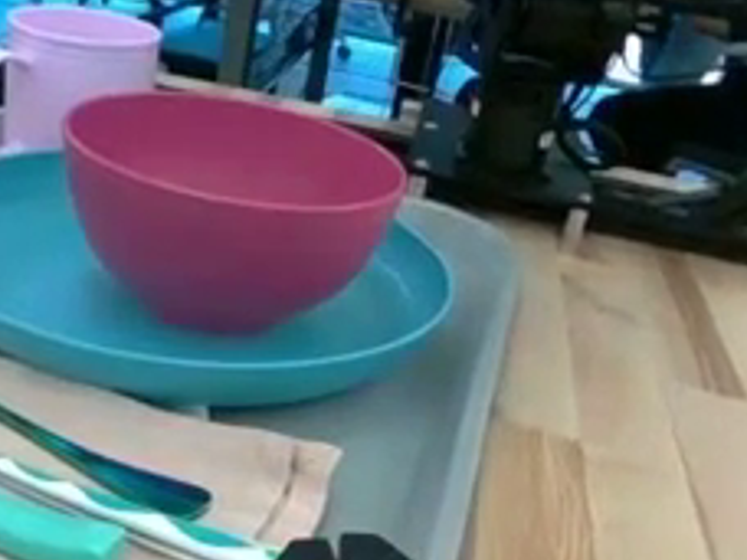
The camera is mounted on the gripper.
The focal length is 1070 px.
The distance between the lens and the pink cup at 80,57 is 605 mm.
The distance between the lens and the pink bowl at 283,178 is 512 mm.
The breadth of the pink bowl at 283,178 is about 128 mm.
